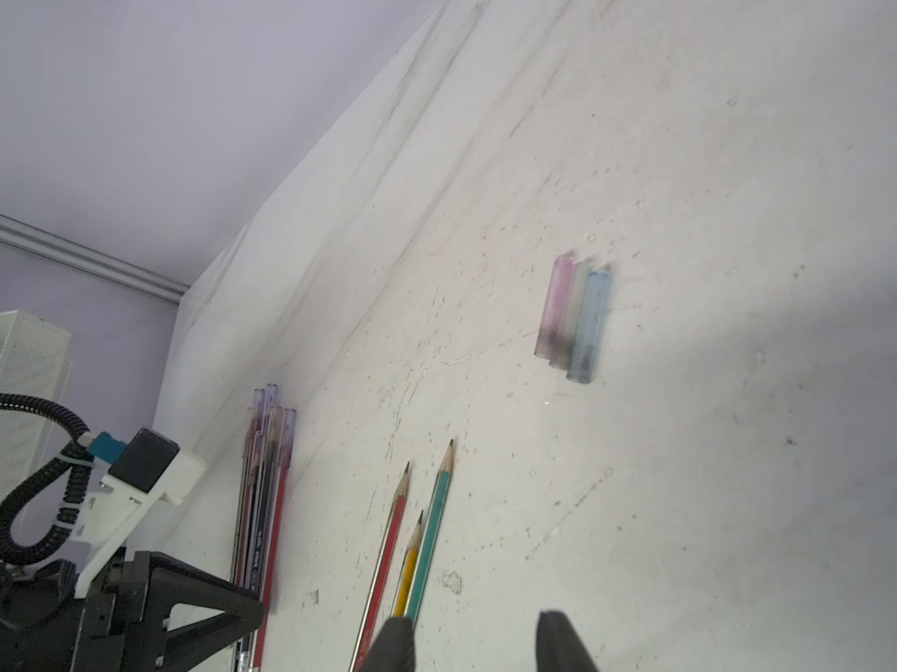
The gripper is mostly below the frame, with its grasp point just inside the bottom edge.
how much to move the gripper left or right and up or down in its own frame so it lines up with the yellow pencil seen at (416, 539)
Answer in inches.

1.2 inches to the left and 3.7 inches down

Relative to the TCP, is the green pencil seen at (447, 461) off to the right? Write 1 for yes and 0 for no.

0

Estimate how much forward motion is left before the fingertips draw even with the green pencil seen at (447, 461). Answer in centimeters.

13.8 centimeters

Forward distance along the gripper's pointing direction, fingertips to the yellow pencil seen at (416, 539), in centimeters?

12.1 centimeters

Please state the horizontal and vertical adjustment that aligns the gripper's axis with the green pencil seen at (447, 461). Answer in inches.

0.5 inches to the left and 2.3 inches down

